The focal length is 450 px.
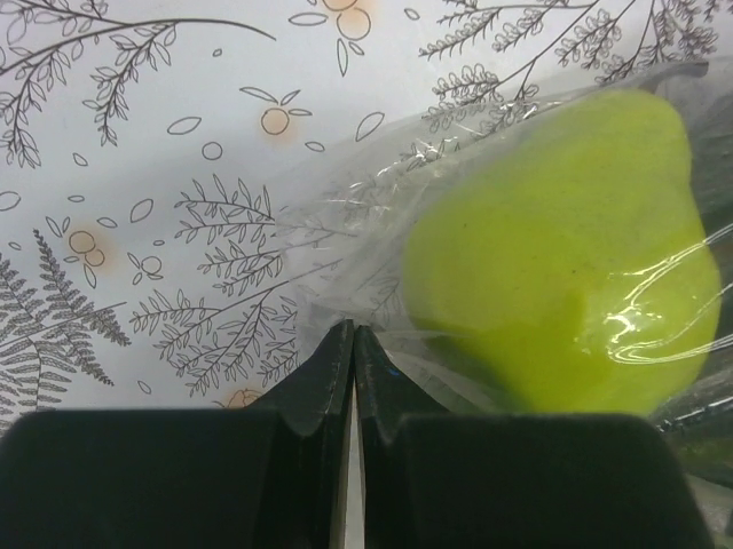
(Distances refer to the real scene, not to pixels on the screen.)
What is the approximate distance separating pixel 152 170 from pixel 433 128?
3.60 inches

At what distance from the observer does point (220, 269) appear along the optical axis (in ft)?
0.509

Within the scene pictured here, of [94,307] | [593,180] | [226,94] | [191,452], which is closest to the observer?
[191,452]

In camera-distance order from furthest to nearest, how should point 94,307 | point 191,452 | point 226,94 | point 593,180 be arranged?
point 94,307 > point 226,94 > point 593,180 > point 191,452

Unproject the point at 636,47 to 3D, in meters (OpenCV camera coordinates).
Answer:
(0.084, -0.070, 0.134)

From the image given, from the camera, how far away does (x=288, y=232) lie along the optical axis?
0.151 meters

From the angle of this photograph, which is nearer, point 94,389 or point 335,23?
point 335,23

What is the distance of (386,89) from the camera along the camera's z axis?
13.8cm

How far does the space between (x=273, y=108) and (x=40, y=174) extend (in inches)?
3.16

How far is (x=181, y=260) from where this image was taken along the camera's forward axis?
6.07 inches

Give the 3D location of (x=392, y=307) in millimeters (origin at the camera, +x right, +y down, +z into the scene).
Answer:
(12, 10, 157)

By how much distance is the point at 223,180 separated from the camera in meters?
0.146

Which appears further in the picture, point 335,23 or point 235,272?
point 235,272

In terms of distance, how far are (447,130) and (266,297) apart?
82mm

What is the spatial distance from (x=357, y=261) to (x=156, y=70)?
0.087 m

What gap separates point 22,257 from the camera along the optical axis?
0.506 feet

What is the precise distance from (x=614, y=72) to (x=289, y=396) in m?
0.136

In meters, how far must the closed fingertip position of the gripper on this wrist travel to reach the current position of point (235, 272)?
0.046

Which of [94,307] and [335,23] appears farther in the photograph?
[94,307]

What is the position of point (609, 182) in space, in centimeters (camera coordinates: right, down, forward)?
(6.6, -2.5, 11.7)

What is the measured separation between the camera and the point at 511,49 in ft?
0.440

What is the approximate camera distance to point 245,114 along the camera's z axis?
5.52 inches

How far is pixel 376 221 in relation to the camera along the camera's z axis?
0.492 feet

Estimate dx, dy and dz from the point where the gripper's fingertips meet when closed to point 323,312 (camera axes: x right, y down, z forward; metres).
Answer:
(-0.011, -0.006, 0.010)

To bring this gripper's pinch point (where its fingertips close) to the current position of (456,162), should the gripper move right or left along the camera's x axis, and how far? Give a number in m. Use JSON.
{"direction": "right", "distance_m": 0.033}

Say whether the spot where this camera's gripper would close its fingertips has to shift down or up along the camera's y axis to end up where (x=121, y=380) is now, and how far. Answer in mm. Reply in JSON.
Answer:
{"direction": "down", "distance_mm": 20}

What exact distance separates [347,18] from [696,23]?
0.340 ft
